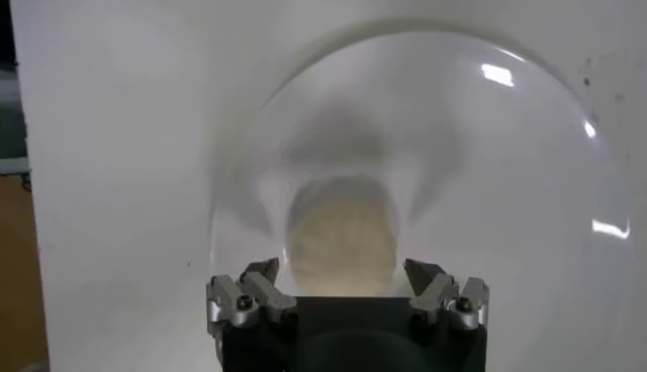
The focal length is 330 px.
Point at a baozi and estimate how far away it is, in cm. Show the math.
Pixel: (343, 236)
Opposite edges: (290, 248), (395, 248)
Size in the image = 395 - 290 = 105 px
True size: about 8.4 cm
Distance = focal length * true size / size in the image = 330 * 8.4 / 105 = 26.4 cm
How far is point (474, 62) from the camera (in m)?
0.234
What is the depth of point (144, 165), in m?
0.252
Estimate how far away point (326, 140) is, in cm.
24.7
